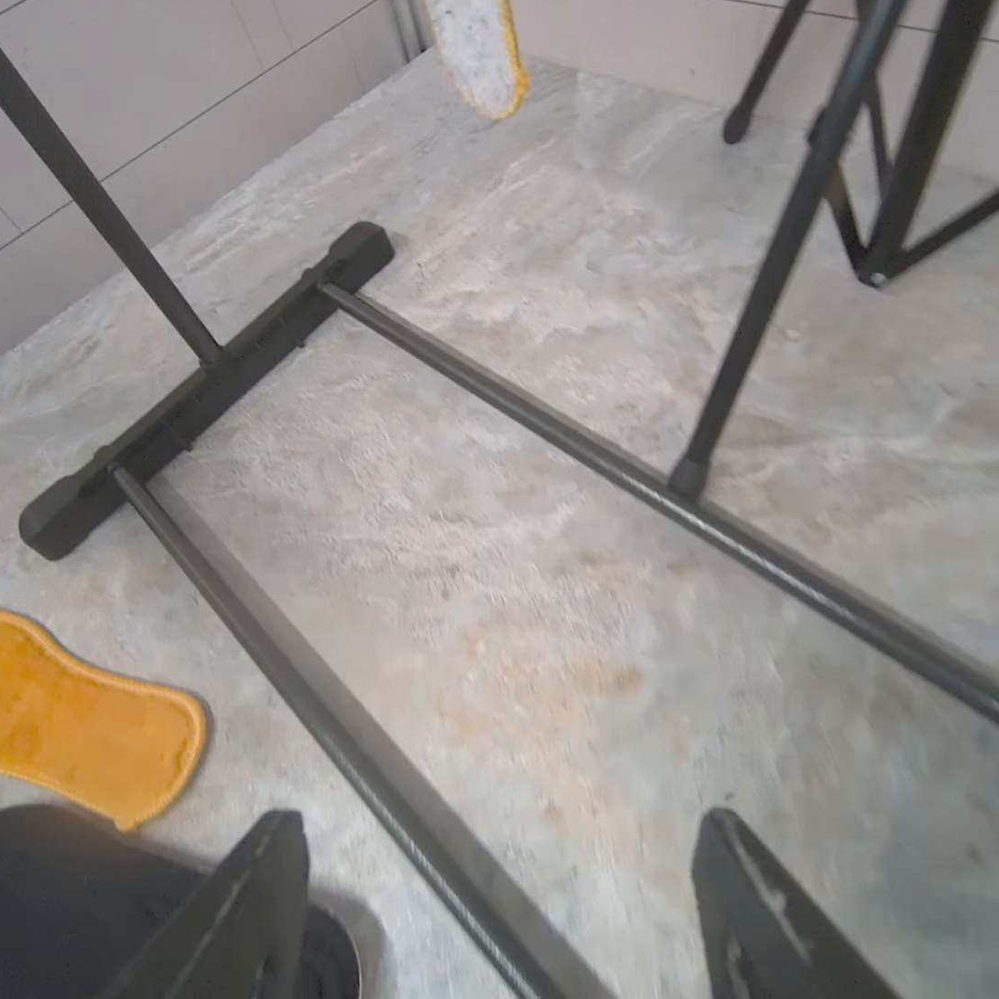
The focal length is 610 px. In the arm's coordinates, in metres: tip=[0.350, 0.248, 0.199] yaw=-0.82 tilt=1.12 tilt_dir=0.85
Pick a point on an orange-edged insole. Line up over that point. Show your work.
Orange-edged insole: at (2, 705)
Going straight down, the gripper lands at: (589, 924)
Gap right in the picture: about -0.323 m
Gap up in the picture: about 0.098 m
Picture right, in the arm's axes = (cos(yaw), sin(yaw)) = (cos(-0.82), sin(-0.82)) = (0.682, -0.731)
Picture up, in the arm's axes = (-sin(yaw), cos(yaw)) = (0.731, 0.682)
Move = gap right * picture right + gap up * picture up = -0.323 * (0.682, -0.731) + 0.098 * (0.731, 0.682) = (-0.149, 0.303) m
New position = tip + move = (0.350, 0.248) + (-0.149, 0.303) = (0.201, 0.551) m
Distance to move = sqrt((-0.149)^2 + 0.303^2) = 0.338 m
Lined up to begin with (within 0.02 m)? 0.338 >= 0.02, so no
